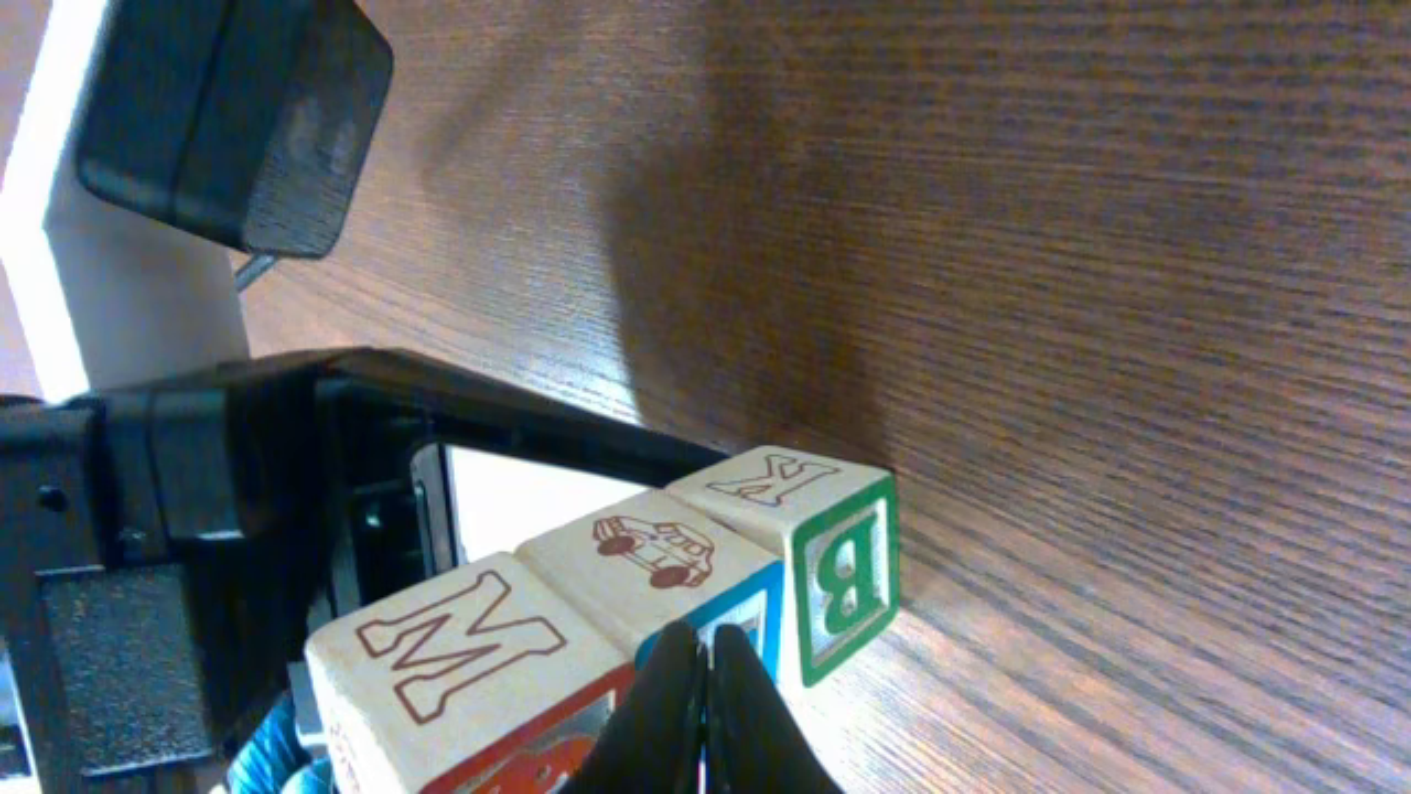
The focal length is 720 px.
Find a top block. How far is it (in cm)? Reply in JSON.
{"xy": [805, 503], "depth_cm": 11.6}
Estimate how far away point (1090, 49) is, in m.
0.090
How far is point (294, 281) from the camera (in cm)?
36.8
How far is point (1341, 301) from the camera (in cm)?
7.9
